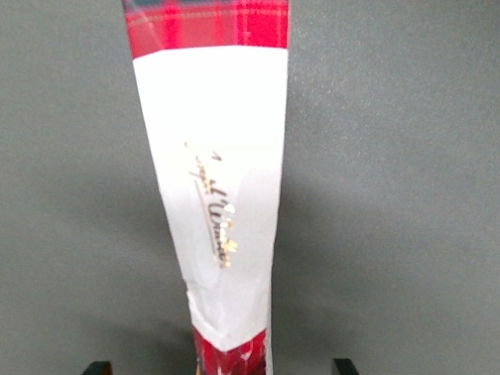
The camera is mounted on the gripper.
tool tip to the red cookie box at (216, 195), distance please
Answer:
~8.8 cm
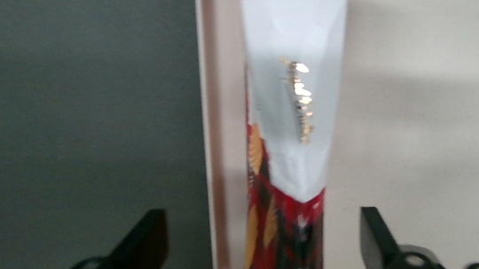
tool tip to the red cookie box at (293, 108), distance please
Answer:
~7.2 cm
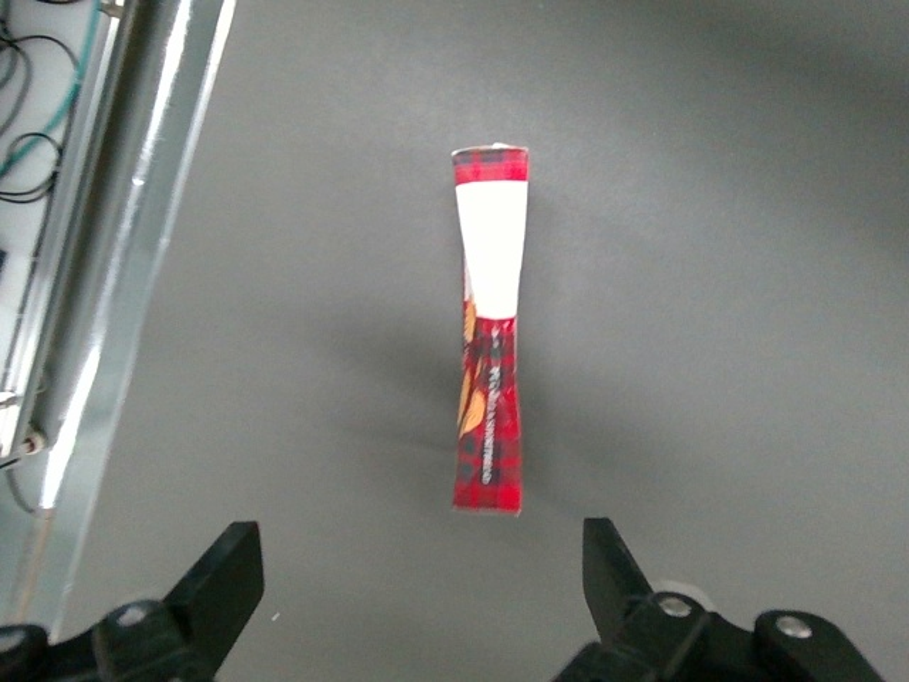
tool tip to the red cookie box at (486, 343), distance please
Answer:
~16.7 cm
